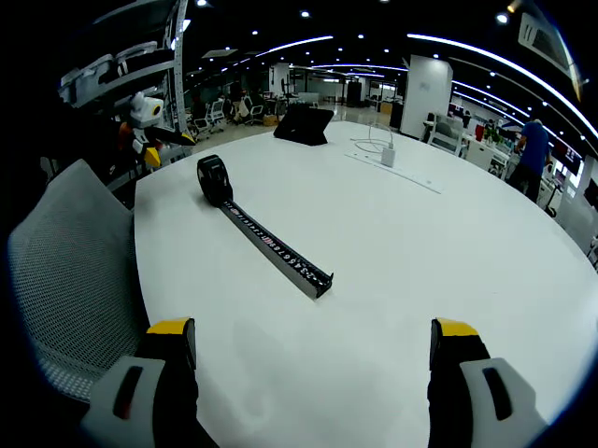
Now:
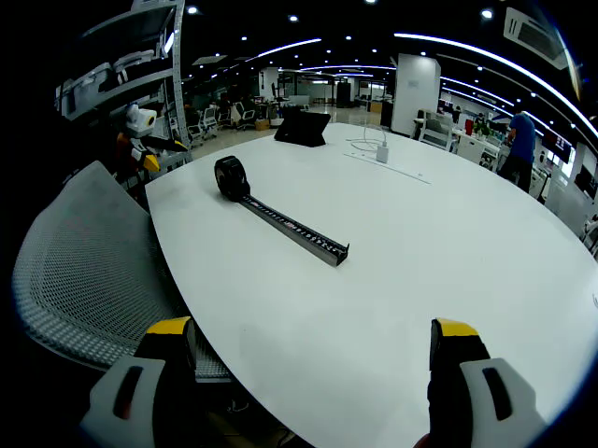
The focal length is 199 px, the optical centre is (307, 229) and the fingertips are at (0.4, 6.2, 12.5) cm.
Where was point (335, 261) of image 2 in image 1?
[315, 293]
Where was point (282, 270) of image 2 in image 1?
[252, 297]
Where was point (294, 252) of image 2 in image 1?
[271, 276]
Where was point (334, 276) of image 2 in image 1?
[313, 310]
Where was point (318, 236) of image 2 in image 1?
[298, 258]
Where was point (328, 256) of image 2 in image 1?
[307, 285]
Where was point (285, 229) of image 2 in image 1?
[263, 245]
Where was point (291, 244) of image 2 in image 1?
[268, 265]
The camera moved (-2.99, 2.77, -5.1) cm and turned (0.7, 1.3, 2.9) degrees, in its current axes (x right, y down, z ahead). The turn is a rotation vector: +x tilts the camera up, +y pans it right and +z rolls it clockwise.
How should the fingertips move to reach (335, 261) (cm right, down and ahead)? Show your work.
In image 1: (315, 293)
Lens distortion: small
Without the rotation = (315, 293) rotated by (-0.7, -1.3, -2.9) degrees = (314, 295)
Shift in y = 295 − 261 = 34 px
Pixels from centre = 295 − 229 = 66 px
Depth = (focal length × move down − pixels from centre × move ahead) / shift = (199 × 2.77 − 66 × (-5.1)) / 34 = (551.23 − (-336.6)) / 34 = 887.83 / 34 = 26.1 cm
Right of the camera ≈ 3.8 cm
Down from the camera ≈ 4.3 cm
From the fingertips = (right, down, depth) − fingertips = (3.8, 4.3, 26.1) − (0.4, 6.2, 12.5) = (3.4, -1.9, 13.6) cm
Between the fingers? no
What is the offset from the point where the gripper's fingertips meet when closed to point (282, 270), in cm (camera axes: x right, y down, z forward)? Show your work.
In image 1: (252, 297)
Lens distortion: too large to triangulate
Depth by eye ≈ 25.5 cm
Right of the camera = (x − centre x) × depth / focal length = (282 − 307) × 25.5 / 199 = -3.2 cm
Down from the camera = (y − centre y) × depth / focal length = (270 − 229) × 25.5 / 199 = 5.3 cm
From the fingertips = (right, down, depth) − fingertips = (-3.2, 5.3, 25.5) − (0.4, 6.2, 12.5) = (-3.6, -0.9, 13.0) cm
Between the fingers? no
